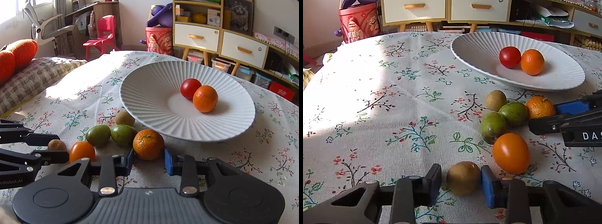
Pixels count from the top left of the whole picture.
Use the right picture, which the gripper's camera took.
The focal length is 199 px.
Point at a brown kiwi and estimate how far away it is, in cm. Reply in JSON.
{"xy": [464, 177], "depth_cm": 13.8}
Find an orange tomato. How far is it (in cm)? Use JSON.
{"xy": [511, 153], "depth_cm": 15.7}
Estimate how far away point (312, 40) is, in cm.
113.9
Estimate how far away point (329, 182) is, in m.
0.143
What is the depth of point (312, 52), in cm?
117.7
